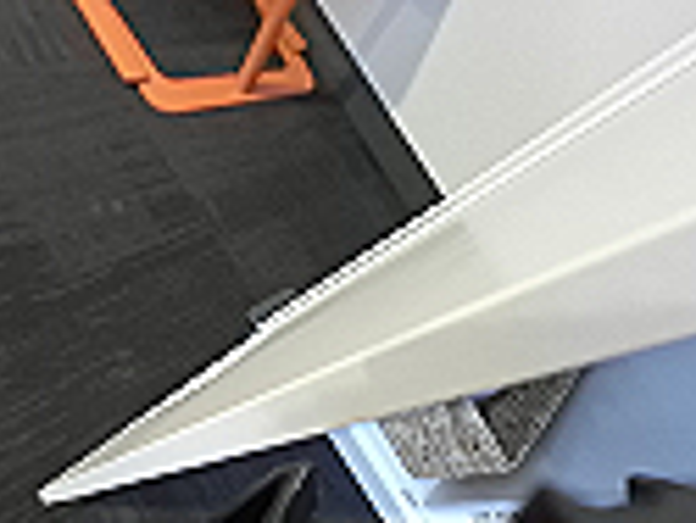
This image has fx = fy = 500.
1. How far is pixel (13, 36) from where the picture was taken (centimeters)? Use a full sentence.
The scene depth at pixel (13, 36) is 79.5 centimetres.
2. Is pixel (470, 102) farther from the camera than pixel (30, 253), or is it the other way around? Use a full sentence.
Of the two, pixel (470, 102) and pixel (30, 253), the farther is pixel (470, 102).
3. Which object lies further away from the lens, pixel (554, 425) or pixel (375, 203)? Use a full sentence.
Comparing how far pixel (554, 425) and pixel (375, 203) are from the camera, the farther is pixel (375, 203).
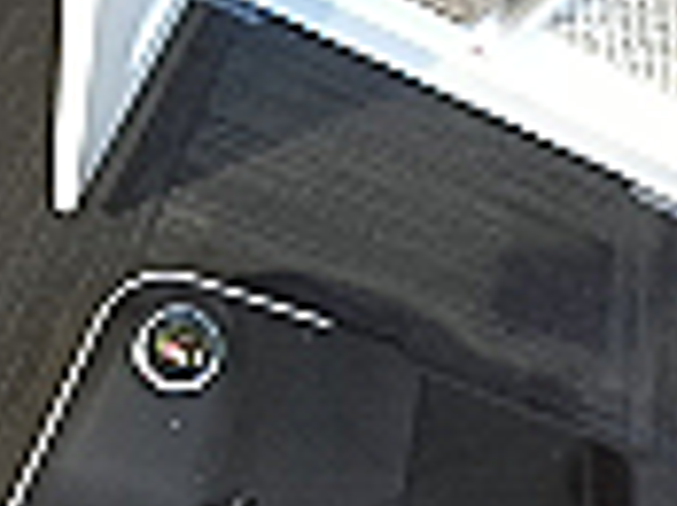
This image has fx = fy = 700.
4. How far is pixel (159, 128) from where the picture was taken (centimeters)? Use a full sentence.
The scene depth at pixel (159, 128) is 77.6 centimetres.
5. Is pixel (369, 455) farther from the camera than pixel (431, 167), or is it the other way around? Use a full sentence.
Of the two, pixel (369, 455) and pixel (431, 167), the farther is pixel (431, 167).
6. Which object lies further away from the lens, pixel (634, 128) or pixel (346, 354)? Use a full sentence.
Comparing how far pixel (634, 128) and pixel (346, 354) are from the camera, the farther is pixel (634, 128).
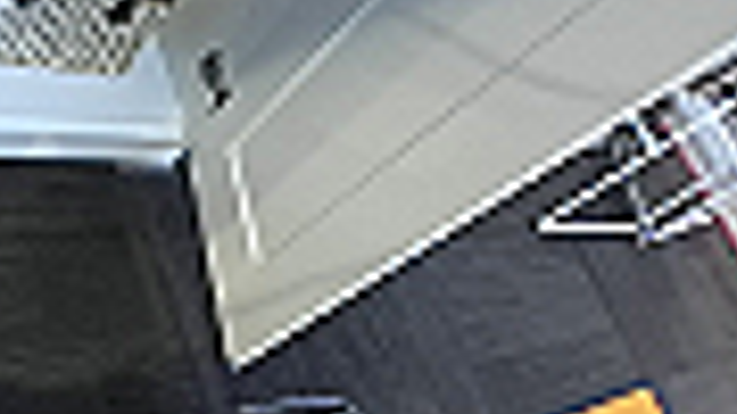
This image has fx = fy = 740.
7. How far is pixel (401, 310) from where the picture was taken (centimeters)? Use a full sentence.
The scene depth at pixel (401, 310) is 142.9 centimetres.
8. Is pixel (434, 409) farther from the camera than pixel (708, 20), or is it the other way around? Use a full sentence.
Of the two, pixel (434, 409) and pixel (708, 20), the farther is pixel (434, 409).
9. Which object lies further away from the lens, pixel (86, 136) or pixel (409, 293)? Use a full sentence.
Comparing how far pixel (86, 136) and pixel (409, 293) are from the camera, the farther is pixel (409, 293).
